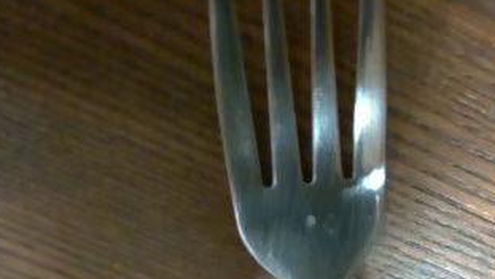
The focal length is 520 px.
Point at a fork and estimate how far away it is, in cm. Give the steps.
Location: (309, 222)
Endpoints: (233, 201), (382, 195)
Apparent span = sqrt((382 - 233)**2 + (201 - 195)**2) = 149 px
Actual span ~ 2.5 cm
Depth = focal length * actual span / apparent span = 520 * 2.5 / 149 = 8.7 cm
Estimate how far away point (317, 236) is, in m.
0.09
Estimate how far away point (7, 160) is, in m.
0.08
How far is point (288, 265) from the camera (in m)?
0.09
